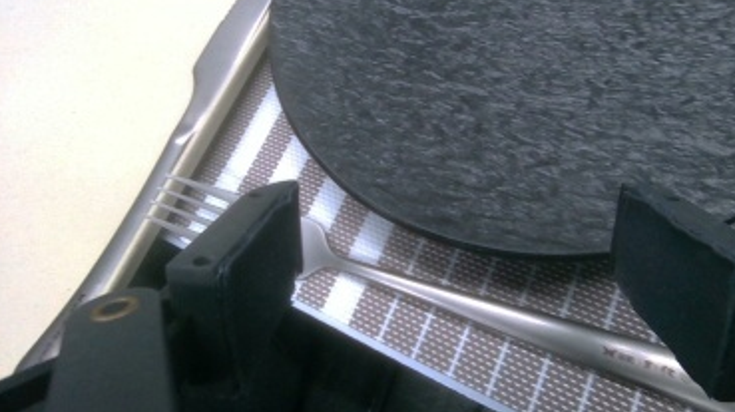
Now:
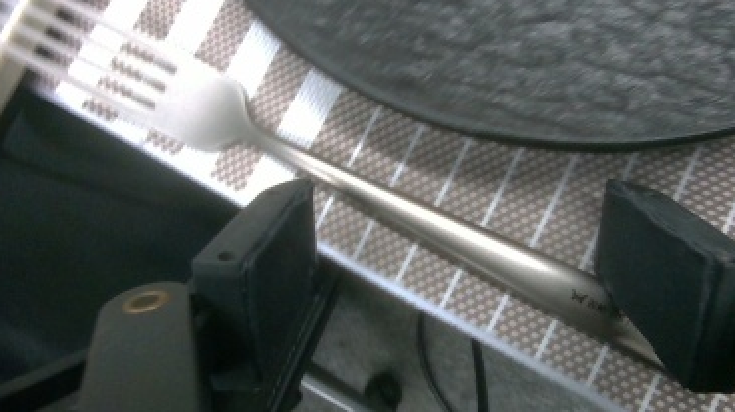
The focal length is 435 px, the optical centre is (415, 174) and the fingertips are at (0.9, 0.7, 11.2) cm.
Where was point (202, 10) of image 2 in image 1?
[287, 174]
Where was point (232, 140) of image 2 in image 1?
[316, 267]
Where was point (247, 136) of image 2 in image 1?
[330, 263]
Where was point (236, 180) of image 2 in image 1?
[320, 298]
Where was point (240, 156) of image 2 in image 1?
[322, 279]
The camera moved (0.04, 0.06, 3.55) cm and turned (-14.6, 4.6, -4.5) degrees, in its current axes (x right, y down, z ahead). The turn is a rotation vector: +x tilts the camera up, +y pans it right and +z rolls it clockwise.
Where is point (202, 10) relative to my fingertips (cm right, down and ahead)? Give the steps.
In image 1: (287, 174)
Lens distortion: small
Corrected for the turn = (287, 174) rotated by (14.6, -4.6, 4.5) degrees = (247, 47)
Disparity in x = 247 - 202 = 45 px
Pixels from centre = 247 - 415 = -168 px
Depth = (focal length * move right - pixels from centre * move ahead) / disparity = (435 * 0.04 - (-168) * 3.55) / 45 = (17.4 - (-596.4)) / 45 = 613.8 / 45 = 13.6 cm
Right of the camera = (x - centre x) * depth / focal length = (202 - 415) * 13.6 / 435 = -6.7 cm
Down from the camera = (y - centre y) * depth / focal length = (10 - 174) * 13.6 / 435 = -5.1 cm
From the fingertips = (right, down, depth) - fingertips = (-6.7, -5.1, 13.6) - (0.9, 0.7, 11.2) = (-7.6, -5.8, 2.4) cm
Is that point where the fingertips would close? no
